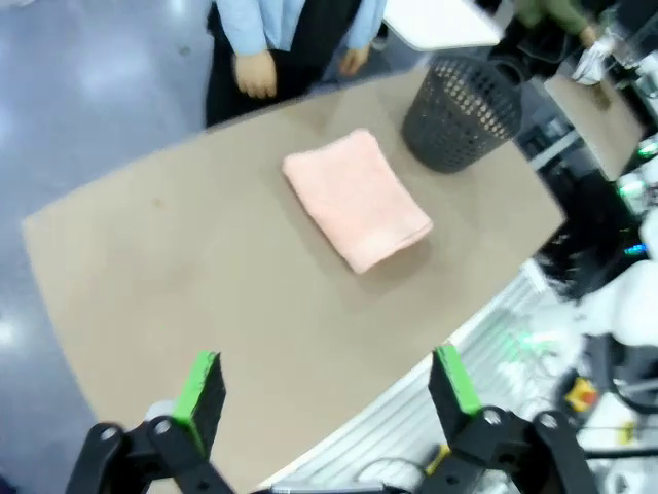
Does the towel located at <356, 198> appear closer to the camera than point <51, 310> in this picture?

No

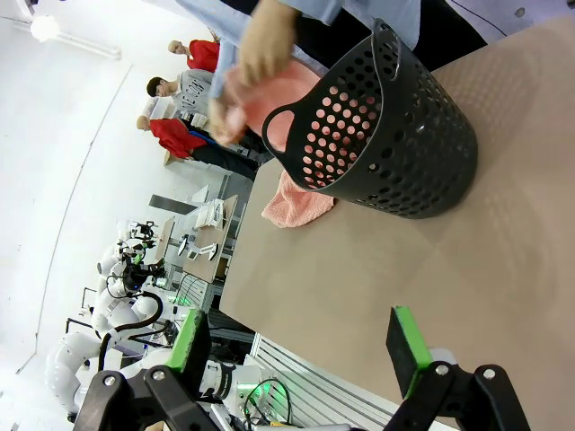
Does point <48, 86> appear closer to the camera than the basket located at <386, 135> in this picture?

No

